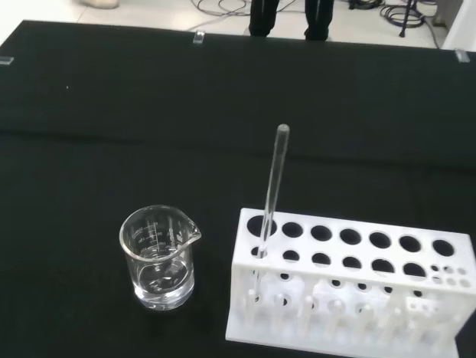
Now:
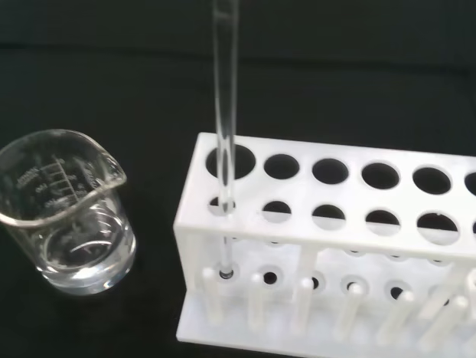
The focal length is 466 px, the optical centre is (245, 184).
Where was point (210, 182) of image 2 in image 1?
[252, 238]
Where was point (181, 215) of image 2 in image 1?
[236, 257]
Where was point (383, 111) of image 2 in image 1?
[355, 192]
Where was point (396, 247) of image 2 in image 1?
[359, 278]
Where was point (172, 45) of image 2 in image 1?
[208, 141]
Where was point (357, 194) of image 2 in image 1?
[337, 247]
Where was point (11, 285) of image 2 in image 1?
[114, 304]
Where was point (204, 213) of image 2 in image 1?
[249, 256]
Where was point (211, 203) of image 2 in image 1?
[252, 251]
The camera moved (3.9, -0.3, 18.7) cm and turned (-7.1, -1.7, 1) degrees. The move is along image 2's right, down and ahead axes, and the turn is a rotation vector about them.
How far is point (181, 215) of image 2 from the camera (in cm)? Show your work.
In image 1: (236, 257)
Lens distortion: small
Without the rotation = (236, 257) rotated by (7.1, 1.7, -1) degrees = (251, 199)
Parallax in x = 251 − 181 = 70 px
Pixels from centre = 251 − 245 = 6 px
Depth = (focal length × move right − pixels from centre × move ahead) / parallax = (466 × 3.9 − 6 × 18.7) / 70 = (1817.4 − 112.2) / 70 = 1705.2 / 70 = 24.4 cm
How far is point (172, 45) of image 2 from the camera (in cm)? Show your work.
In image 1: (208, 141)
Lens distortion: small
Without the rotation = (208, 141) rotated by (7.1, 1.7, -1) degrees = (220, 82)
Parallax in x = 220 − 172 = 48 px
Pixels from centre = 220 − 245 = -25 px
Depth = (focal length × move right − pixels from centre × move ahead) / parallax = (466 × 3.9 − (-25) × 18.7) / 48 = (1817.4 − (-467.5)) / 48 = 2284.9 / 48 = 47.6 cm
